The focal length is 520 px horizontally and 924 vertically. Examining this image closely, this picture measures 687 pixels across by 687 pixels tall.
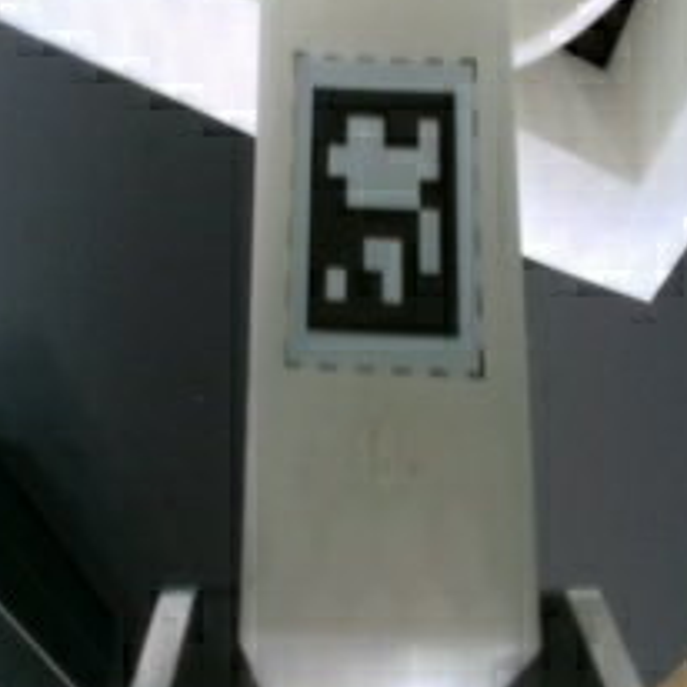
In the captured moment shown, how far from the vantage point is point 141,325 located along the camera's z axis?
0.672 feet

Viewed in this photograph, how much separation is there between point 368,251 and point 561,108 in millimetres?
79

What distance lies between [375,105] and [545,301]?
12.7 centimetres

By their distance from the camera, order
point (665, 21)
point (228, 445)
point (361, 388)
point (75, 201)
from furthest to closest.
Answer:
point (228, 445) > point (75, 201) > point (665, 21) > point (361, 388)

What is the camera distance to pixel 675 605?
280 mm

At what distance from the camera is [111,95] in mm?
160

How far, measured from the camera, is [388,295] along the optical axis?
0.076m

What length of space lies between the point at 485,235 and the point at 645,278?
0.087 m

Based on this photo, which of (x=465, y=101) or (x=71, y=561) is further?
(x=71, y=561)

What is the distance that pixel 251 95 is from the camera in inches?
4.81

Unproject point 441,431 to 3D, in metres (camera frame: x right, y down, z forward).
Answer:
(0.014, 0.007, 0.073)

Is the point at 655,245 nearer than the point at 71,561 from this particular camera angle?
Yes

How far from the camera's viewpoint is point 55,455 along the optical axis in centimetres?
24.6

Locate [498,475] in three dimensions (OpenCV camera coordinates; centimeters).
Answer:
(2.1, 1.0, 7.2)

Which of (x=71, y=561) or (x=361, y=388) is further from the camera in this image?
(x=71, y=561)

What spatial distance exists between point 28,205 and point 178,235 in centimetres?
5.1

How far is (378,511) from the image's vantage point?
0.232 ft

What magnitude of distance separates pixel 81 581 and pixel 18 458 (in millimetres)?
64

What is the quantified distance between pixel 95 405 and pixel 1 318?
0.131 feet

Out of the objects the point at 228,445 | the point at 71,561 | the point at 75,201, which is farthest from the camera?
the point at 71,561

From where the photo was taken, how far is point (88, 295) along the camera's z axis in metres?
0.199

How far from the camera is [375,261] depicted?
0.252 ft

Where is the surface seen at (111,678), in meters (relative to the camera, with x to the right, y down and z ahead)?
(-0.141, 0.115, 0.321)
